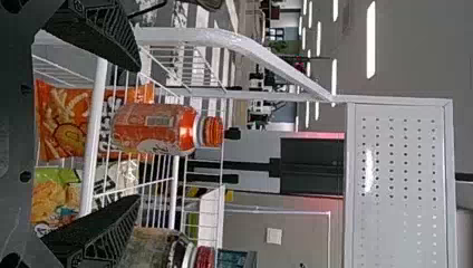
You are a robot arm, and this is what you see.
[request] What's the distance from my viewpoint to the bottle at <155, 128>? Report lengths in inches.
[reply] Approximately 11.1 in.
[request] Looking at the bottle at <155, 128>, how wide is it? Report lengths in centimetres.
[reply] Approximately 6.0 cm.
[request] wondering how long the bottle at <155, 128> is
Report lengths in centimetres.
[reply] Probably 13.3 cm.
